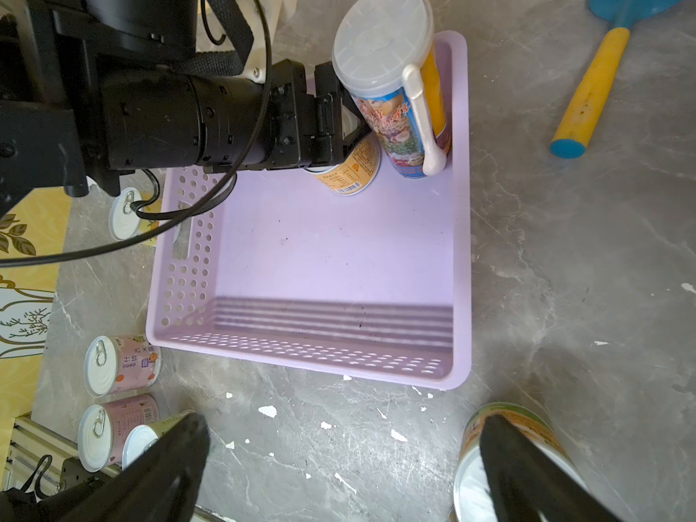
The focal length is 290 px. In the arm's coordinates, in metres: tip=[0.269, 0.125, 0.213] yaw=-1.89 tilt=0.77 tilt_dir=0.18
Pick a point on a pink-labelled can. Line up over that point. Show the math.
Pink-labelled can: at (122, 363)
Where the gripper would land: (415, 373)
Offset right in the image ≈ -0.389 m
Offset up in the image ≈ -0.018 m, ignoring height (the point only appears above the landing spot because of the viewpoint)
Image right, in the arm's axes = (cos(yaw), sin(yaw)) = (cos(-1.89), sin(-1.89)) = (-0.314, -0.949)
Image up, in the arm's axes = (-sin(yaw), cos(yaw)) = (0.949, -0.314)
Move = offset right × image right + offset up × image up = -0.389 × (-0.314, -0.949) + (-0.018) × (0.949, -0.314) = (0.105, 0.375) m
New position = tip + move = (0.269, 0.125) + (0.105, 0.375) = (0.374, 0.500) m
Length of the move = √(0.105² + 0.375²) = 0.389 m
Lined up before the move (within 0.02 m)? 0.389 ≥ 0.02, so no
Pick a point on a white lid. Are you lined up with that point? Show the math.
White lid: at (386, 29)
Where the gripper would land: (415, 373)
Offset right in the image ≈ 0.004 m
Offset up in the image ≈ 0.205 m
Image right, in the arm's axes = (cos(yaw), sin(yaw)) = (cos(-1.89), sin(-1.89)) = (-0.314, -0.949)
Image up, in the arm's axes = (-sin(yaw), cos(yaw)) = (0.949, -0.314)
Move = offset right × image right + offset up × image up = 0.004 × (-0.314, -0.949) + 0.205 × (0.949, -0.314) = (0.193, -0.068) m
New position = tip + move = (0.269, 0.125) + (0.193, -0.068) = (0.462, 0.057) m
Length of the move = √(0.193² + (-0.068)²) = 0.205 m
Lined up (within 0.02 m)? 0.205 ≥ 0.02, so no
